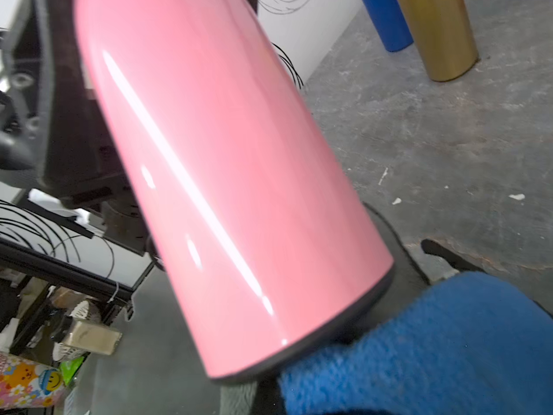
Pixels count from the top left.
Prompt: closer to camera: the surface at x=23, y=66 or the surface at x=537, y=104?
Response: the surface at x=23, y=66

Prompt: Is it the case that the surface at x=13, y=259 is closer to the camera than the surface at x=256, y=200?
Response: nope

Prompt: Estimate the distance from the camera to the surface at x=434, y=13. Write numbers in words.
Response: three hundred twenty-two millimetres

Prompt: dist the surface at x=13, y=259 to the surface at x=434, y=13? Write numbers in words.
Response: seven hundred forty-five millimetres

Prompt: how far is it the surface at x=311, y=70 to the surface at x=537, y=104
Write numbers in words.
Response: five hundred fourteen millimetres

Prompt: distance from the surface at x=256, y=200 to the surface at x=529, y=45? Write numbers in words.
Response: four hundred thirty-eight millimetres

